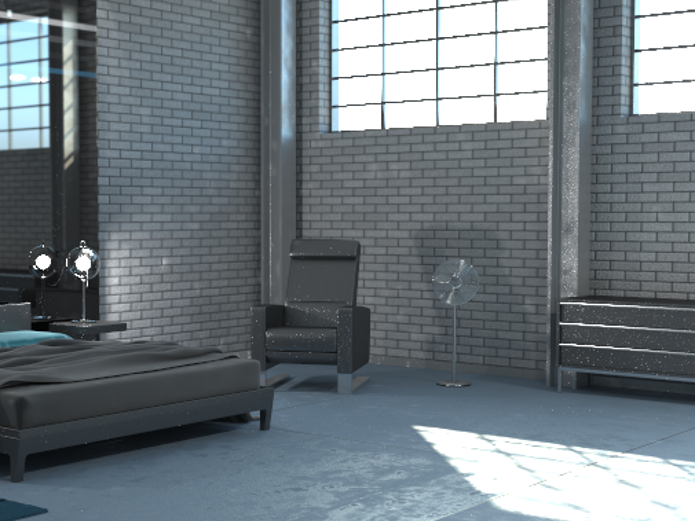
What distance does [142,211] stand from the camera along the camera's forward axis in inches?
386

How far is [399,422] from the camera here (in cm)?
759

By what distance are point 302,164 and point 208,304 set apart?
1.55m

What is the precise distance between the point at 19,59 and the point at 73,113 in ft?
2.00

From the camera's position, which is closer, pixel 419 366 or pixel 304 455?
pixel 304 455

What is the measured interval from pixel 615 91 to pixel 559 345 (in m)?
1.93

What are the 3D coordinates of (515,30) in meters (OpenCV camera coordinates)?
(1.33, -1.82, 9.87)

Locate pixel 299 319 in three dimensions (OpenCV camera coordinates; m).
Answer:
(-0.37, 0.45, 9.34)

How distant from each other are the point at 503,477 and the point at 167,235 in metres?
4.76

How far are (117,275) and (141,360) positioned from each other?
283 centimetres

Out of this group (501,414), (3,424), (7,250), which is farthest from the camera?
(7,250)

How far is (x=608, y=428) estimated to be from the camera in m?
7.48

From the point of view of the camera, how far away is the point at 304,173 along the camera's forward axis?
10943 millimetres

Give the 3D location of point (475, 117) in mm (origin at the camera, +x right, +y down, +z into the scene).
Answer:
(1040, -1170, 10130)

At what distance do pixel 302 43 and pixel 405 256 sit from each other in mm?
2180

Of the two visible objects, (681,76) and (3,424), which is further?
(681,76)

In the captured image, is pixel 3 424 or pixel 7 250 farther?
pixel 7 250

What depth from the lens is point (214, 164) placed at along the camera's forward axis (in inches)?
412

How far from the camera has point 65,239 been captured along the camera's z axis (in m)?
8.96

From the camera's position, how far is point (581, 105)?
29.7 ft

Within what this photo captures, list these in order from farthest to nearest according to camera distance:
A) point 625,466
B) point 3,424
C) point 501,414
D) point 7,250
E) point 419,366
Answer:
point 419,366
point 7,250
point 501,414
point 625,466
point 3,424

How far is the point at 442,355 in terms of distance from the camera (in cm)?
1014

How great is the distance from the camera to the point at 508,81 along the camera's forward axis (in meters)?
9.94
